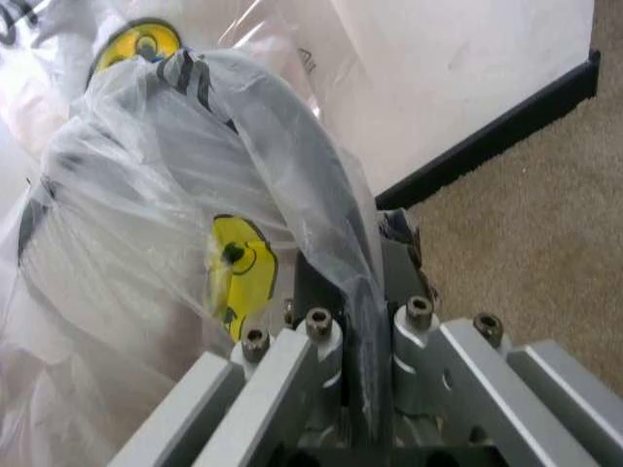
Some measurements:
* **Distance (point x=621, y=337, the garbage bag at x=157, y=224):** 0.456 m
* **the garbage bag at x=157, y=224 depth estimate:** 0.154 m
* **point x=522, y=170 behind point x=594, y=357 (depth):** 0.137 m
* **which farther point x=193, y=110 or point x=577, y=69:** Point x=577, y=69
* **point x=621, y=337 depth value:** 0.335 m
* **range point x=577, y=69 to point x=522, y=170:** 0.127 m
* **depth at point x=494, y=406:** 0.061 m
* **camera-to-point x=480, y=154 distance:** 0.501 m
